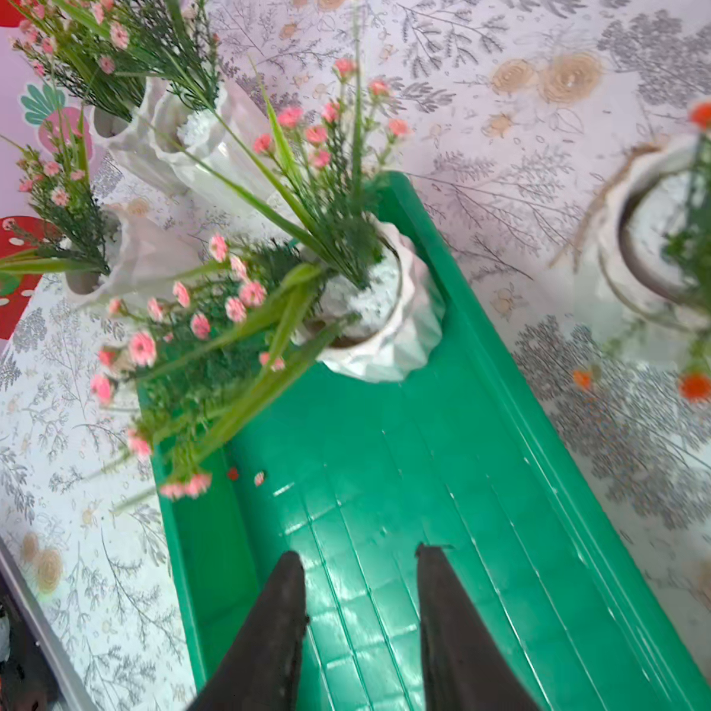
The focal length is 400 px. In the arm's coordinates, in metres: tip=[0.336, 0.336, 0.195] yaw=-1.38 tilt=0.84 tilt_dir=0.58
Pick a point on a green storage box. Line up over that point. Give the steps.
Green storage box: pixel (434, 457)
Spot straight below the gripper: (467, 516)
Error right in the picture ≈ -0.020 m
Error up in the picture ≈ 0.033 m
Picture right, in the arm's axes = (cos(yaw), sin(yaw)) = (cos(-1.38), sin(-1.38)) = (0.190, -0.982)
Picture up, in the arm's axes = (-sin(yaw), cos(yaw)) = (0.982, 0.190)
Move = error right × picture right + error up × picture up = -0.020 × (0.190, -0.982) + 0.033 × (0.982, 0.190) = (0.029, 0.026) m
Target = tip + move = (0.336, 0.336) + (0.029, 0.026) = (0.365, 0.362) m
Distance to move = √(0.029² + 0.026²) = 0.039 m
Lined up before moving (within 0.02 m)? 0.039 ≥ 0.02, so no
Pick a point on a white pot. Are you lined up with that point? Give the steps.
White pot: pixel (122, 137)
Spot straight below the gripper: (467, 516)
Error right in the picture ≈ -0.270 m
Error up in the picture ≈ 0.289 m
Picture right, in the arm's axes = (cos(yaw), sin(yaw)) = (cos(-1.38), sin(-1.38)) = (0.190, -0.982)
Picture up, in the arm's axes = (-sin(yaw), cos(yaw)) = (0.982, 0.190)
Move = error right × picture right + error up × picture up = -0.270 × (0.190, -0.982) + 0.289 × (0.982, 0.190) = (0.232, 0.320) m
Target = tip + move = (0.336, 0.336) + (0.232, 0.320) = (0.568, 0.656) m
Distance to move = √(0.232² + 0.320²) = 0.395 m
Lined up (within 0.02 m)? 0.395 ≥ 0.02, so no
